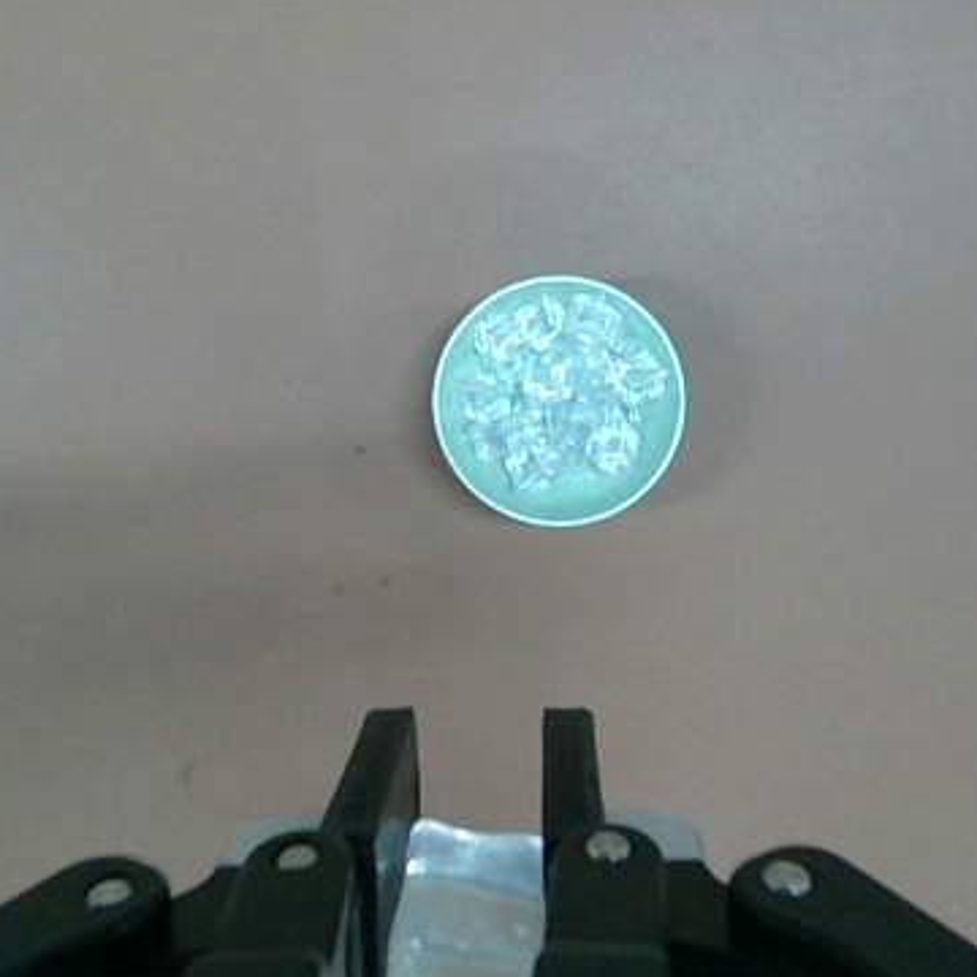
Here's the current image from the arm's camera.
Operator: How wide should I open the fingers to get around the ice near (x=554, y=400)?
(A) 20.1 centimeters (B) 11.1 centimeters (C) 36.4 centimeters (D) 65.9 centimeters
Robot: (B)
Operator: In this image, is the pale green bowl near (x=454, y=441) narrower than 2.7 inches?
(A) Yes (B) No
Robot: (B)
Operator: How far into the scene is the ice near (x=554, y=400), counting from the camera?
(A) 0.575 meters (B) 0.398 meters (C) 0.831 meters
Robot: (A)
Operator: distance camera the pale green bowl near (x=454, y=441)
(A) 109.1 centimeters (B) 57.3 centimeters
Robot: (B)
